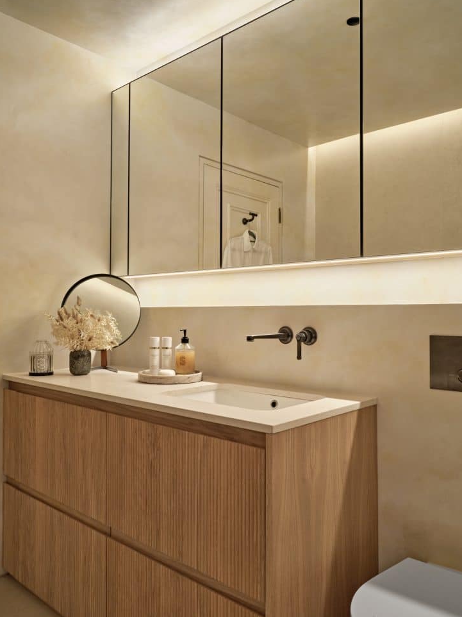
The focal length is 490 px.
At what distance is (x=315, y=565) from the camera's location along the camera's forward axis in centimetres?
135

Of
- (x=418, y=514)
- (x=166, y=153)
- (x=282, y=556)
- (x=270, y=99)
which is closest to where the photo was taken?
(x=282, y=556)

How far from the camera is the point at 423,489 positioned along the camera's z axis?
154 centimetres

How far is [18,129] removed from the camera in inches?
86.7

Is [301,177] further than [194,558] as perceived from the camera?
Yes

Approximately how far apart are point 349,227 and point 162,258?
977 mm

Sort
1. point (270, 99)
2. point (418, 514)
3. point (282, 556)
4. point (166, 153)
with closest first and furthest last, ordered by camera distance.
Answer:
1. point (282, 556)
2. point (418, 514)
3. point (270, 99)
4. point (166, 153)

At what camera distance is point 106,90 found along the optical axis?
2.55 m

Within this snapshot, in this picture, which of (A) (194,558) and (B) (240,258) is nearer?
(A) (194,558)

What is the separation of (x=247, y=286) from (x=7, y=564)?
159 centimetres

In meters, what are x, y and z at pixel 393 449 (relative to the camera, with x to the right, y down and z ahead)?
(0.53, 0.46, 1.60)

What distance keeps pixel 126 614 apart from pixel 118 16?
7.56ft

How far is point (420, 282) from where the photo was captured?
158 centimetres

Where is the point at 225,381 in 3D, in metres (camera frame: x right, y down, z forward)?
(-0.02, 0.30, 2.02)

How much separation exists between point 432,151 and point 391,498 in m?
1.10

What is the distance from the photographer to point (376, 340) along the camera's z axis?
1.65 meters

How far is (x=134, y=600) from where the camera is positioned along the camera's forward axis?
157 centimetres

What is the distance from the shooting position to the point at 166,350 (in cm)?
210

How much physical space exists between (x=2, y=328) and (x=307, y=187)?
1445 millimetres

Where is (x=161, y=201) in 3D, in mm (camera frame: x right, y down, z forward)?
(-324, -500, 2299)

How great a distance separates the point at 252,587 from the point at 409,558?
535mm

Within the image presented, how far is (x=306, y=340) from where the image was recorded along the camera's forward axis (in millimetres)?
1797

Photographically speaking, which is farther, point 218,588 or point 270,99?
point 270,99
